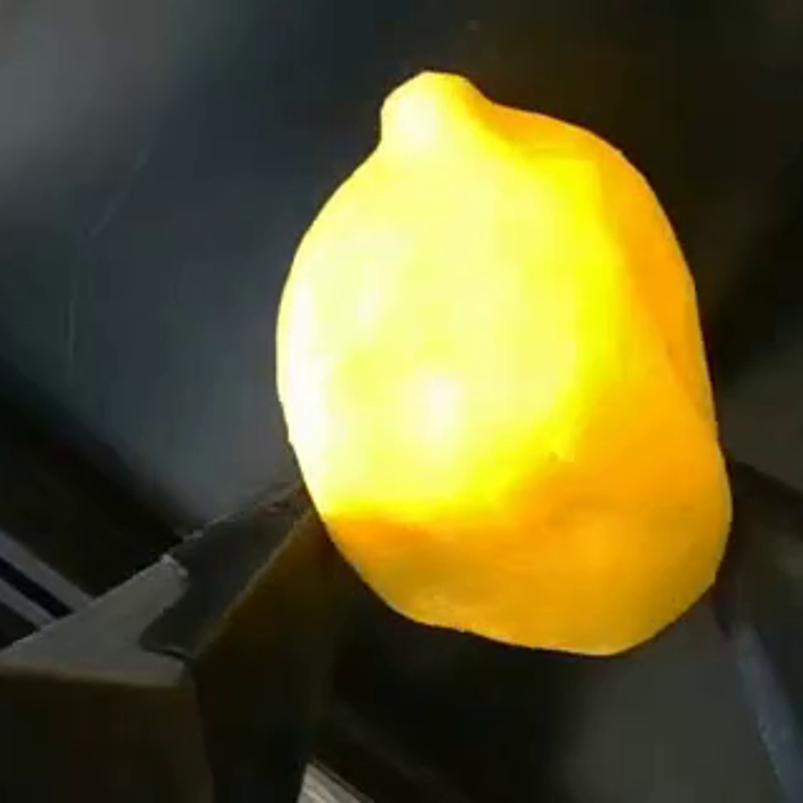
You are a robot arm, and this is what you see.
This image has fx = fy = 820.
Could you tell me the width of the yellow lemon? Measure in meters.
0.043 metres
